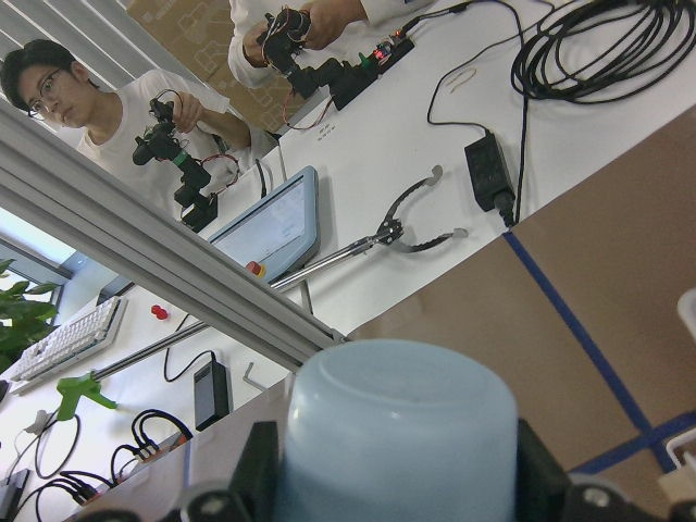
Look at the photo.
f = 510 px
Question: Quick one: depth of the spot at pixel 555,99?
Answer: 0.695 m

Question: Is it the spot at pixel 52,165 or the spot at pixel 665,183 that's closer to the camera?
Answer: The spot at pixel 52,165

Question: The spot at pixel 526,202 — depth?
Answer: 0.634 m

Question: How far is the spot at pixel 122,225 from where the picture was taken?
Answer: 0.402 m

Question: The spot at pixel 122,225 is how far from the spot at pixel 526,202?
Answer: 0.466 m

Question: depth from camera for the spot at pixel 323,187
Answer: 0.944 m

